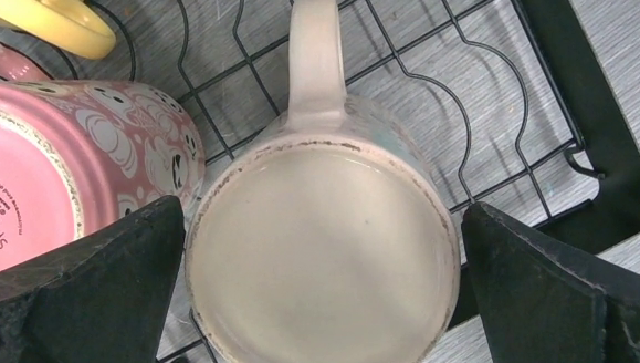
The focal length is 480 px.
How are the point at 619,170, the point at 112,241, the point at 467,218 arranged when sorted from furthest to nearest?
the point at 619,170 → the point at 467,218 → the point at 112,241

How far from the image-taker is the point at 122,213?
0.164 m

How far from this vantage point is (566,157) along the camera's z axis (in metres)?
0.277

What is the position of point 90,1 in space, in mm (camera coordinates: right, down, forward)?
(-126, -99, 258)

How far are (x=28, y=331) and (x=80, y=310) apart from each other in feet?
0.051

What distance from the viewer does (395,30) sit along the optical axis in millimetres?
270

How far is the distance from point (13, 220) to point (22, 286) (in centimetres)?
9.0

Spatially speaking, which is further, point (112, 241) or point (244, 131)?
point (244, 131)

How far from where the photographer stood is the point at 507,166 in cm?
28.2

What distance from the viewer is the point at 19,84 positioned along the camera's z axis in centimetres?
15.8

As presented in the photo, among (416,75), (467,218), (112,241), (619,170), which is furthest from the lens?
(416,75)

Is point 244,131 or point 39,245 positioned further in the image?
point 244,131

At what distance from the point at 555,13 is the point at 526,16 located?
3.2 cm

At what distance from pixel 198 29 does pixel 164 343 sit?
0.200 meters

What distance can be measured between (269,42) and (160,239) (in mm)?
173

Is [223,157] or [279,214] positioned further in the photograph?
[223,157]

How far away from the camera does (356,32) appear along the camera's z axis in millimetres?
271

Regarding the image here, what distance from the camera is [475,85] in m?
0.274

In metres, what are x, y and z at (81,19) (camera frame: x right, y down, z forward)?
(-0.116, -0.079, 0.230)

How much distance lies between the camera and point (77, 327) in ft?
0.294

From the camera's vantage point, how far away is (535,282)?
0.097 meters

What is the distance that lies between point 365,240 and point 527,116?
0.201m

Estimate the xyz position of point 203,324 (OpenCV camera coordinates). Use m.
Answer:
(-0.030, 0.037, 0.127)
